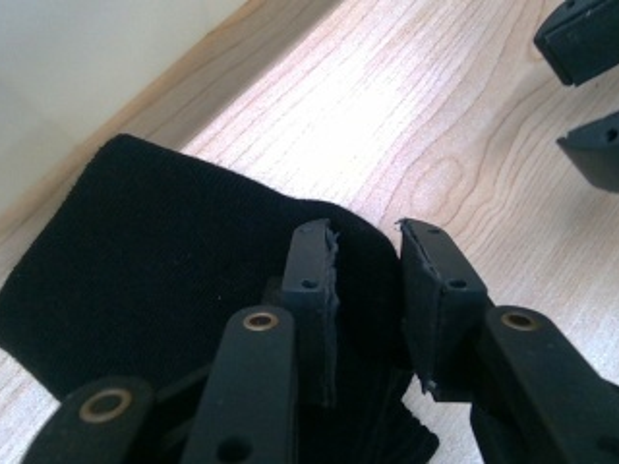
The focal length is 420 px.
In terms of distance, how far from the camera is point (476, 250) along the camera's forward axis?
0.137 meters

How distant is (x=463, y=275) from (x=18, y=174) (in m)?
0.119

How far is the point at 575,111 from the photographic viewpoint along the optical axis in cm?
15.1

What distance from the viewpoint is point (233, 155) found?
0.139 meters

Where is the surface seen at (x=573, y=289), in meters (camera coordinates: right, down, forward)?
(0.088, 0.019, 0.136)

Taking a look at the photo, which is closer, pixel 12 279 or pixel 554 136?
pixel 12 279

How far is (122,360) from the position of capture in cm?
9.6

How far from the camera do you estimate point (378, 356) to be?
98mm

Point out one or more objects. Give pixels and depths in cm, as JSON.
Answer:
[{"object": "black folded cloth", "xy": [153, 261], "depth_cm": 10.2}]

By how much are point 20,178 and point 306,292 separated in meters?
0.097

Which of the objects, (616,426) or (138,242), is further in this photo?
(138,242)

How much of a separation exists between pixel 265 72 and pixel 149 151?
0.180 ft

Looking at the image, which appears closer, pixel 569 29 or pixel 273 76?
pixel 569 29

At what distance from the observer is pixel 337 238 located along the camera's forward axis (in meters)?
0.105

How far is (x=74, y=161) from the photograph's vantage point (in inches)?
5.30

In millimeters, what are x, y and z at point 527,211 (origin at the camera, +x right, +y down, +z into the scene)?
(75, -7, 141)

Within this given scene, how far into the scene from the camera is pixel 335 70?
0.488ft
